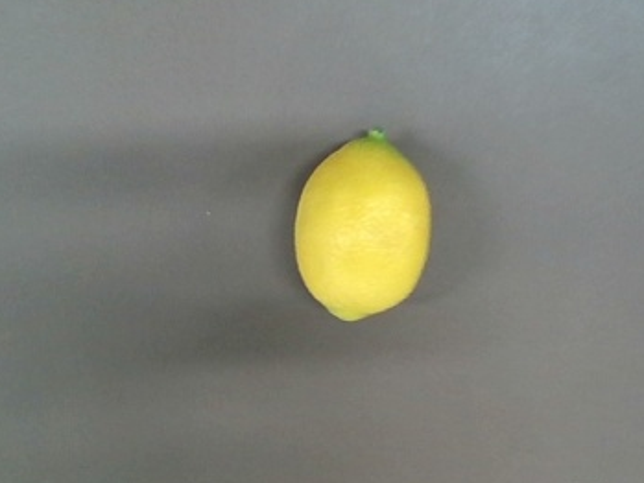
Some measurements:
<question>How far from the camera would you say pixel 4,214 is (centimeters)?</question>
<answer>41.4 centimeters</answer>
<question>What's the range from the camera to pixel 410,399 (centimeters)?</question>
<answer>41.1 centimeters</answer>
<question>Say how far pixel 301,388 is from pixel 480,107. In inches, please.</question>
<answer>7.4 inches</answer>
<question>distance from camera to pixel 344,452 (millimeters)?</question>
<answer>423 millimeters</answer>
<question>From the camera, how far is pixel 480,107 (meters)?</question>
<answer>0.369 meters</answer>
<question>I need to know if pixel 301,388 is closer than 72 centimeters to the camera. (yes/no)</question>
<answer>Yes</answer>
